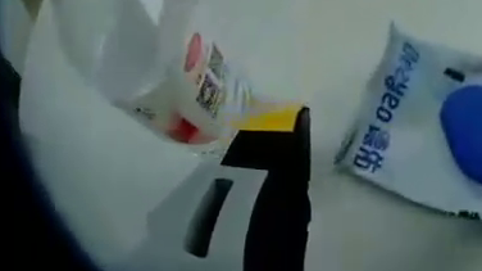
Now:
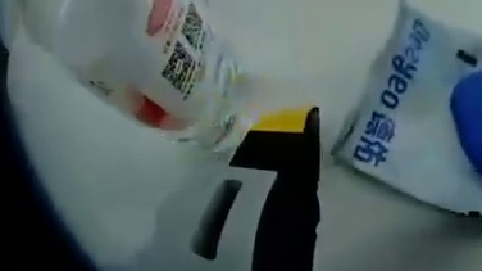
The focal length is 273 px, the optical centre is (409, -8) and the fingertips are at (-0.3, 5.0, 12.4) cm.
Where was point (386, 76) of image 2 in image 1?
[380, 94]
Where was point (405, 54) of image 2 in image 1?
[396, 75]
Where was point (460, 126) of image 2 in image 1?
[450, 136]
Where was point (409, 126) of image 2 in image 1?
[403, 137]
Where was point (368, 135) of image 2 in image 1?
[366, 145]
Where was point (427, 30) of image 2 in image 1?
[416, 51]
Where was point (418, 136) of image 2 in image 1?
[411, 145]
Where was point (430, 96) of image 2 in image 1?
[421, 110]
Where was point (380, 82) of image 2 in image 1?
[374, 100]
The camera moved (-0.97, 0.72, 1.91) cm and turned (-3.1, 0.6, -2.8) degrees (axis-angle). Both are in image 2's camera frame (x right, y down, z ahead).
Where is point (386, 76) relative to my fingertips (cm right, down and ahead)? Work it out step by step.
Same point in image 1: (380, 94)
Lens distortion: too large to triangulate
Estimated depth ≈ 13.7 cm
Right of the camera ≈ -1.2 cm
Down from the camera ≈ 4.4 cm
Offset = (right, down, depth) − fingertips = (-1.2, 4.4, 13.7) − (-0.3, 5.0, 12.4) = (-0.9, -0.6, 1.3) cm
Between the fingers? maybe
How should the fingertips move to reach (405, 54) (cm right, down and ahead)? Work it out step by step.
Same point in image 1: (396, 75)
Lens distortion: too large to triangulate
Estimated depth ≈ 14.9 cm
Right of the camera = (x − centre x) × depth ÷ focal length = (405 − 409) × 14.9 ÷ 273 = -0.2 cm
Down from the camera = (y − centre y) × depth ÷ focal length = (54 − (-8)) × 14.9 ÷ 273 = 3.4 cm
Offset = (right, down, depth) − fingertips = (-0.2, 3.4, 14.9) − (-0.3, 5.0, 12.4) = (0.1, -1.6, 2.5) cm
Between the fingers? no
